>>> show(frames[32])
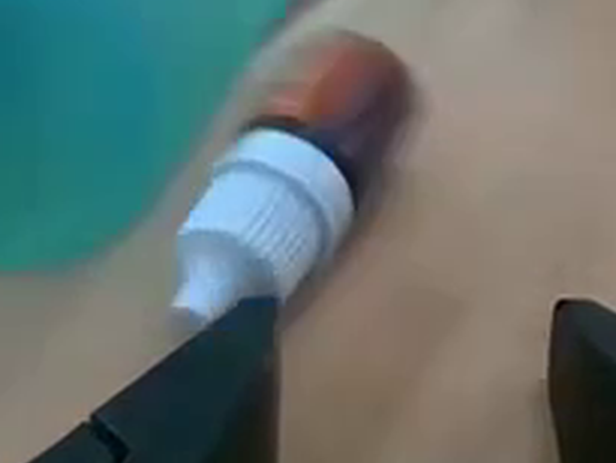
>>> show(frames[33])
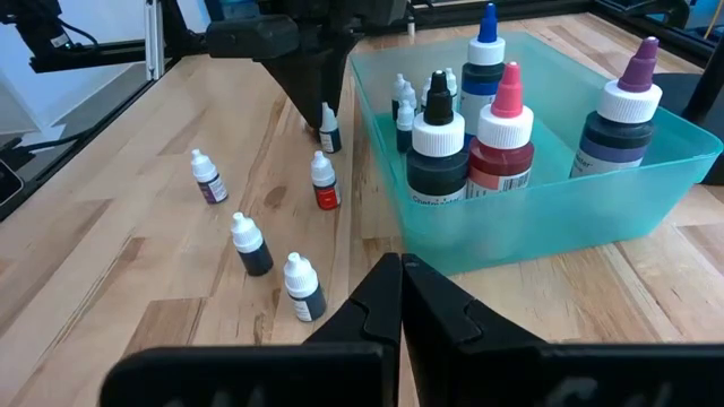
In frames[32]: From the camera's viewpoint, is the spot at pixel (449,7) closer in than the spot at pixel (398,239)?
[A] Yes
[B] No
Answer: B
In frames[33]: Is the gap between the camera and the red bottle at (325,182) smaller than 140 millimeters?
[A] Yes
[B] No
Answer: B
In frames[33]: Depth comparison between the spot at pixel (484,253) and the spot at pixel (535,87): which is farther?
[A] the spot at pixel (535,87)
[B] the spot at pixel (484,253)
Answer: A
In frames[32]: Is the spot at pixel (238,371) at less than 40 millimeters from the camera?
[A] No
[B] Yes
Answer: A
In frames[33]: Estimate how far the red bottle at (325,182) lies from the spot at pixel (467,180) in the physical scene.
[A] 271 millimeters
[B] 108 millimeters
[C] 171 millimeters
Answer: B
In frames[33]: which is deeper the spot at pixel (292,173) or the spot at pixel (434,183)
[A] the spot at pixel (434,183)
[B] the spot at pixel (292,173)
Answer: B
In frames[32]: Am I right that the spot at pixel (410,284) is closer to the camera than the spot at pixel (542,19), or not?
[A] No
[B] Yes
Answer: B
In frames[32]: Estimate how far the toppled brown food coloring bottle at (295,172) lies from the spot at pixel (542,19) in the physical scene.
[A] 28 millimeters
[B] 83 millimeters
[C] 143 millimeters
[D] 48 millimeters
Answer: B
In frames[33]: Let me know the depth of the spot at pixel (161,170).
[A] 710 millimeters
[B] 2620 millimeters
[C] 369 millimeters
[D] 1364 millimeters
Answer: C
